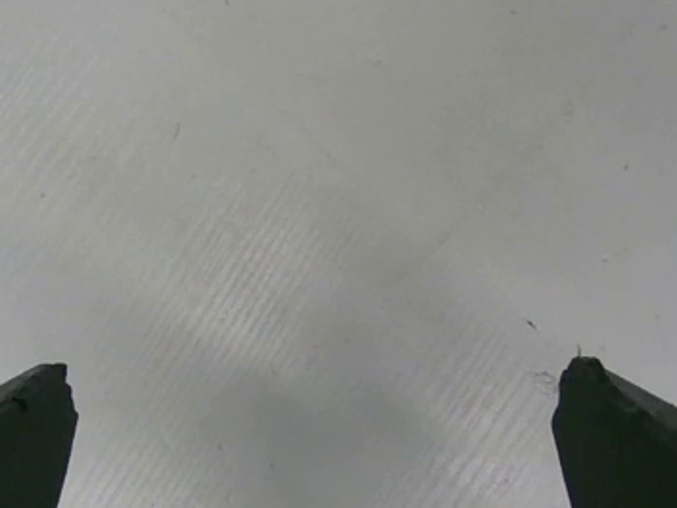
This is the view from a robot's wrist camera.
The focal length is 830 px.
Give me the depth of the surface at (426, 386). 31.3 centimeters
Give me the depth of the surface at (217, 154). 32.2 centimeters
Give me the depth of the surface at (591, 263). 31.8 centimeters
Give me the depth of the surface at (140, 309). 31.6 centimeters
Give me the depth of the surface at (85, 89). 32.4 centimeters
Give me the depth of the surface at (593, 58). 32.7 centimeters
